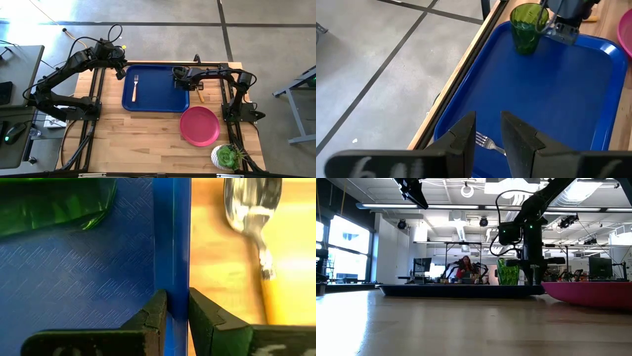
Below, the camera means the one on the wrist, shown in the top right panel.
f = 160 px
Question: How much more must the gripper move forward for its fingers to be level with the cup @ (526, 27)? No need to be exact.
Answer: 35 centimeters.

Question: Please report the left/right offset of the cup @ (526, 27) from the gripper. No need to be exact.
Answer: 12 centimeters to the right.

